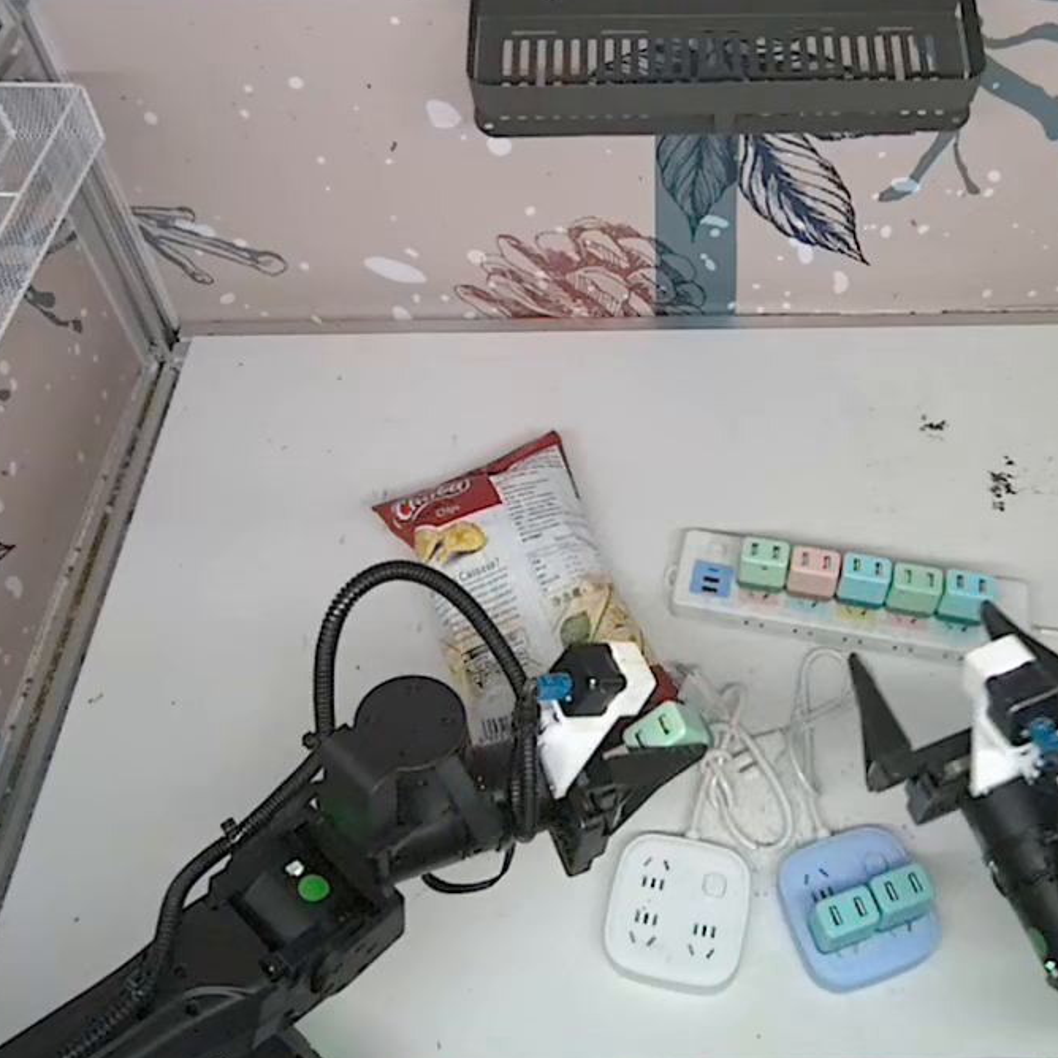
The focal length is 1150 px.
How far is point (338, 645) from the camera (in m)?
0.556
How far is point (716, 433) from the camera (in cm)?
113.4
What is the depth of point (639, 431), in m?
1.131
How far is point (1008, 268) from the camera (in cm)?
122.4
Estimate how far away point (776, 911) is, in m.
0.841
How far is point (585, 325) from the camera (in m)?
1.272
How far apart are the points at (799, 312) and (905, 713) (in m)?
0.481
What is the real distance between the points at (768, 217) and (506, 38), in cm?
35.5
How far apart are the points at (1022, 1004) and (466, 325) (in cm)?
83.2
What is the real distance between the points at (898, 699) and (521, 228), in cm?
59.8
